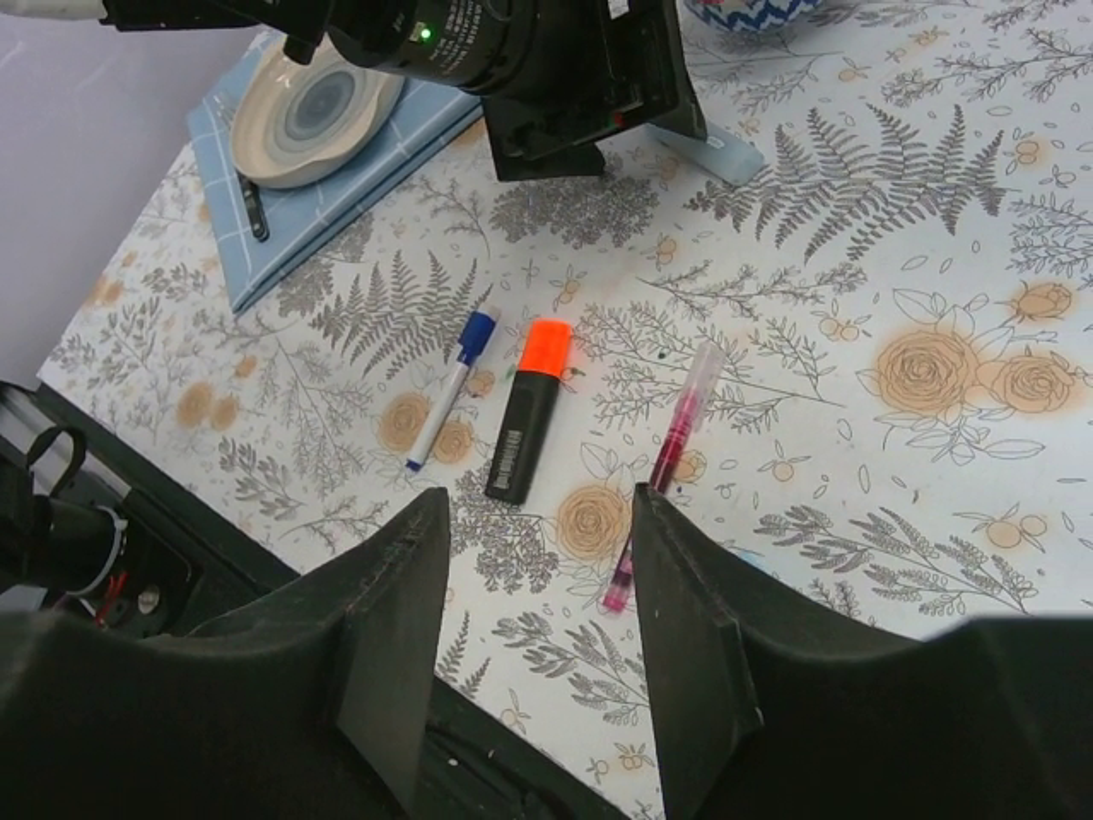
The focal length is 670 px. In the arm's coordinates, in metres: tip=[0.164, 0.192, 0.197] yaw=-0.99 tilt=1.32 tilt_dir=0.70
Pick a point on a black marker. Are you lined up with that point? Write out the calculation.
Black marker: at (537, 380)
Spot straight below the gripper: (725, 613)
Offset right in the picture ≈ -0.085 m
Offset up in the picture ≈ 0.129 m
Picture right, in the arm's axes = (cos(yaw), sin(yaw)) = (cos(-0.99), sin(-0.99)) = (0.549, -0.836)
Picture up, in the arm's axes = (-sin(yaw), cos(yaw)) = (0.836, 0.549)
Move = offset right × picture right + offset up × picture up = -0.085 × (0.549, -0.836) + 0.129 × (0.836, 0.549) = (0.061, 0.142) m
Goal = tip + move = (0.164, 0.192) + (0.061, 0.142) = (0.225, 0.334) m
Length of the move = √(0.061² + 0.142²) = 0.155 m
Lined up (within 0.02 m)? 0.155 ≥ 0.02, so no
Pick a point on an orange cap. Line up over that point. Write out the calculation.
Orange cap: at (549, 337)
Spot straight below the gripper: (725, 613)
Offset right in the picture ≈ -0.079 m
Offset up in the picture ≈ 0.155 m
Picture right, in the arm's axes = (cos(yaw), sin(yaw)) = (cos(-0.99), sin(-0.99)) = (0.549, -0.836)
Picture up, in the arm's axes = (-sin(yaw), cos(yaw)) = (0.836, 0.549)
Move = offset right × picture right + offset up × picture up = -0.079 × (0.549, -0.836) + 0.155 × (0.836, 0.549) = (0.086, 0.151) m
Goal = tip + move = (0.164, 0.192) + (0.086, 0.151) = (0.250, 0.343) m
Length of the move = √(0.086² + 0.151²) = 0.174 m
Already lined up (within 0.02 m)? 0.174 ≥ 0.02, so no
